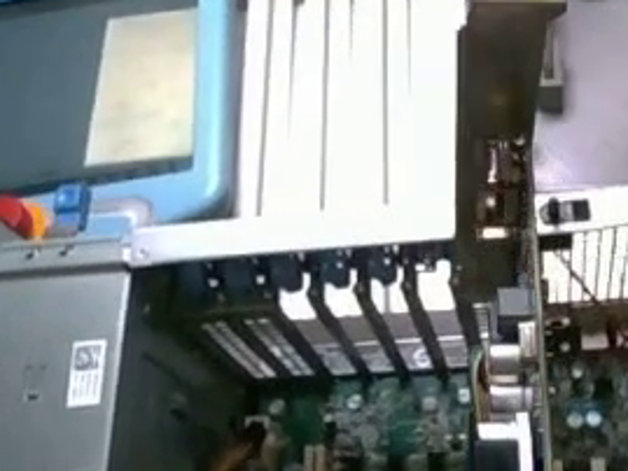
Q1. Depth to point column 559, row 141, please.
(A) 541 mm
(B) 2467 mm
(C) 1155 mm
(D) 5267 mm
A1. (A)

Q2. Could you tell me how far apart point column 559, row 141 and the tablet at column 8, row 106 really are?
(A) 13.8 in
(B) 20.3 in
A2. (A)

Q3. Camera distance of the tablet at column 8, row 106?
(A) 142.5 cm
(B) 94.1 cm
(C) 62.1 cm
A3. (C)

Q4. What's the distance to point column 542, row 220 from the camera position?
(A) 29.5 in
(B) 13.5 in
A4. (B)

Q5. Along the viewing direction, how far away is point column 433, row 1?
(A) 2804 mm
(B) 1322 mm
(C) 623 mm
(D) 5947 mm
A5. (C)

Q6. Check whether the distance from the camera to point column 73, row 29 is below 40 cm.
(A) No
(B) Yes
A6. (A)

